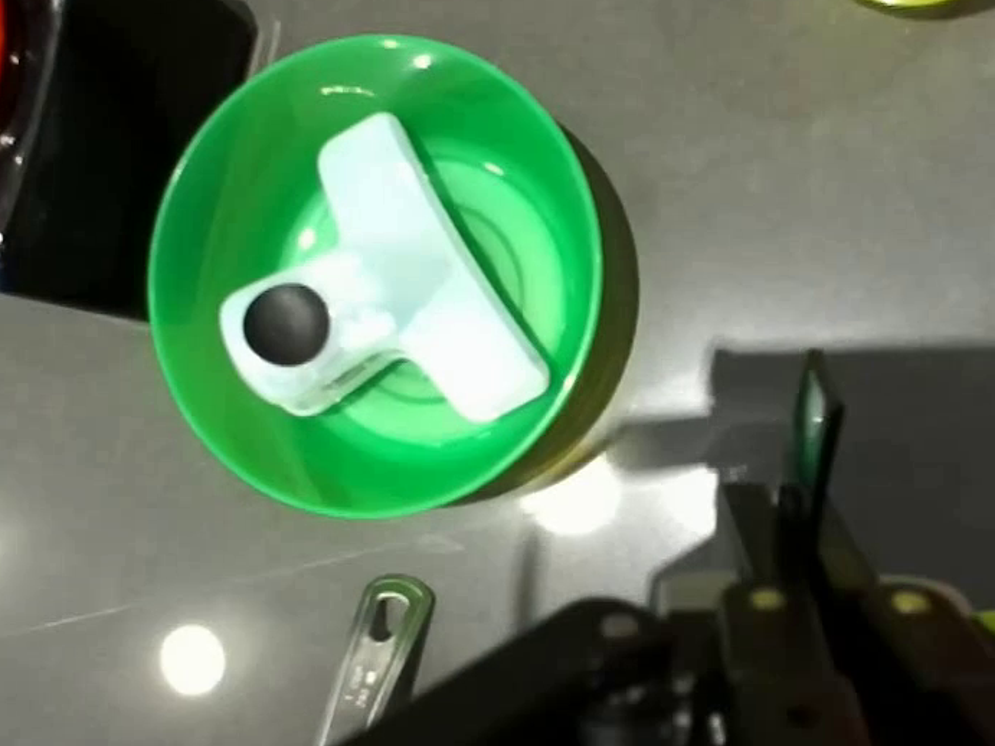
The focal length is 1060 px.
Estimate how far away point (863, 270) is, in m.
0.284
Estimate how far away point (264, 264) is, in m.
0.307
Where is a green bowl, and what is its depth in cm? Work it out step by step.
Location: (392, 473)
Edges: (150, 319), (629, 228)
Size in pixels = √((629 − 150)² + (319 − 228)²) = 488 px
Physical size ≈ 13.2 cm
Distance = focal length × physical size / size in pixels = 1060 × 13.2 / 488 = 28.7 cm
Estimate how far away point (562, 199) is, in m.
0.278
